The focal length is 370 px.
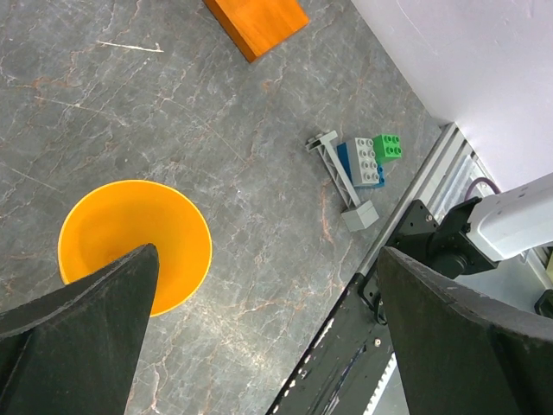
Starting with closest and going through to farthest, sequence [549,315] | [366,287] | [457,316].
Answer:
[457,316]
[366,287]
[549,315]

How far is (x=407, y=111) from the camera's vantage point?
64.1 cm

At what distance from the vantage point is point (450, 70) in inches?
25.45

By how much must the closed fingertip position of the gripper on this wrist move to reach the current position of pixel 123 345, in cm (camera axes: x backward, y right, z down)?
(3.7, -4.3, 2.3)

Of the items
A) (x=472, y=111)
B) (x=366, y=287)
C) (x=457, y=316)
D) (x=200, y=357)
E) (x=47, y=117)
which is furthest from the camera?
(x=472, y=111)

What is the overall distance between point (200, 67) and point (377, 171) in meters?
0.27

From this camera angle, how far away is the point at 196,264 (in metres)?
0.24

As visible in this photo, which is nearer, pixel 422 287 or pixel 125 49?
pixel 422 287

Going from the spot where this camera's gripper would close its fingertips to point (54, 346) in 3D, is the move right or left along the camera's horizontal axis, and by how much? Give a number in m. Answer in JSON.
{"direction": "left", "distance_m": 0.043}

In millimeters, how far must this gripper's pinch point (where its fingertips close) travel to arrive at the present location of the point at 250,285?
289

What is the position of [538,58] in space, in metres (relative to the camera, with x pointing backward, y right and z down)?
(-0.558, 0.394, -0.224)

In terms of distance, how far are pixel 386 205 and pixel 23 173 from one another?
462 mm

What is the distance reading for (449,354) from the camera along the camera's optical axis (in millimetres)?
89

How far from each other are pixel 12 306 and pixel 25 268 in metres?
0.03

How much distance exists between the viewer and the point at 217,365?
391 millimetres

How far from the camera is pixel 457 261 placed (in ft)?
1.45

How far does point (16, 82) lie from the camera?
1.120ft

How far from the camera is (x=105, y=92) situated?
1.251 feet

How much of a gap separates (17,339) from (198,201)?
1.151 feet

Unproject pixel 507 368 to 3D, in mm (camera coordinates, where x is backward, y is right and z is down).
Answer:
(-68, 42, 29)

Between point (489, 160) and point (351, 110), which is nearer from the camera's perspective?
point (351, 110)

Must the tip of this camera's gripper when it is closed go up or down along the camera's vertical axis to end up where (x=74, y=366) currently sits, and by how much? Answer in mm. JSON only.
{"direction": "down", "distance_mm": 18}

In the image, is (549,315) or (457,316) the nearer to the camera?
(457,316)

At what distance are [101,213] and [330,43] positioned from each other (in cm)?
45.9

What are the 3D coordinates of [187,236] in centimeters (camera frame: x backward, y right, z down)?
(-25.1, -6.0, 1.9)

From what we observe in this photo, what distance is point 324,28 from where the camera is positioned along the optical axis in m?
0.57

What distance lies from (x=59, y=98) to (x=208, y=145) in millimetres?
155
